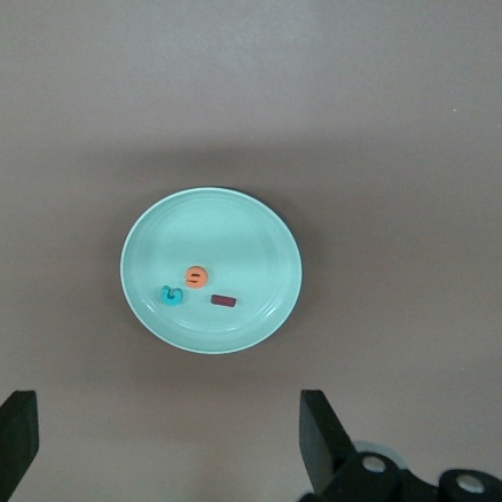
The span of the green plate from edge to edge is 7.7 inches.
